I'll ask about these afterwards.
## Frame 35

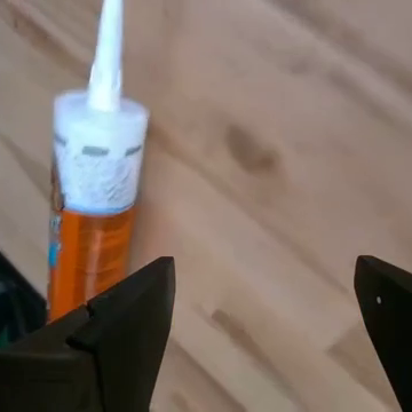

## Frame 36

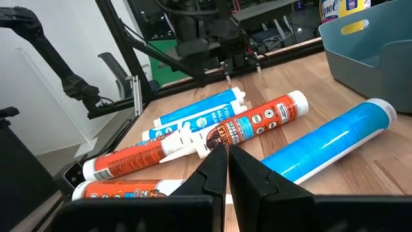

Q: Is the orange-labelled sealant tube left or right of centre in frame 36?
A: Right.
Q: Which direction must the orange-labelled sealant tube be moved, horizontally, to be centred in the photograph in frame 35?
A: Right.
